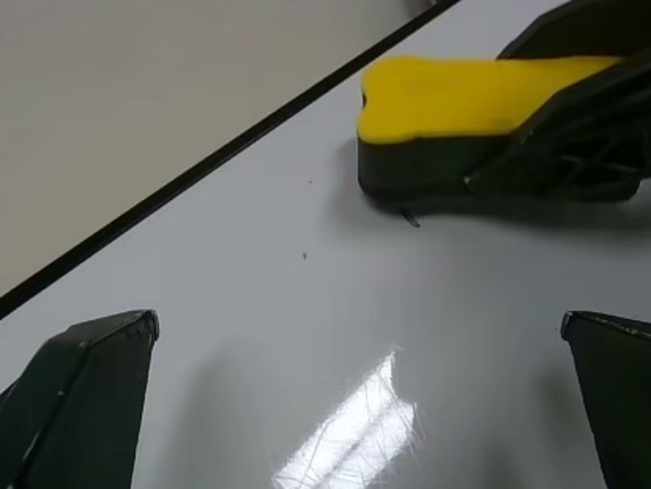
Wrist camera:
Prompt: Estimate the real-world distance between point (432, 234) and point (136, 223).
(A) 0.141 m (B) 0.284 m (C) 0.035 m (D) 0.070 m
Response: (D)

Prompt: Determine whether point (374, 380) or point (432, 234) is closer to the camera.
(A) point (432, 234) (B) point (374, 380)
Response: (B)

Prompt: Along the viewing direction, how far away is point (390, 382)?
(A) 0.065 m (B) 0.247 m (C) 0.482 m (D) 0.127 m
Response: (D)

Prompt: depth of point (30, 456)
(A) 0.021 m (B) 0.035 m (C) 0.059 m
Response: (C)

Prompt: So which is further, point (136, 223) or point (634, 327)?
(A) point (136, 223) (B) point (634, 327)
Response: (A)

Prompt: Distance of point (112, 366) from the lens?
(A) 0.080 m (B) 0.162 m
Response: (A)

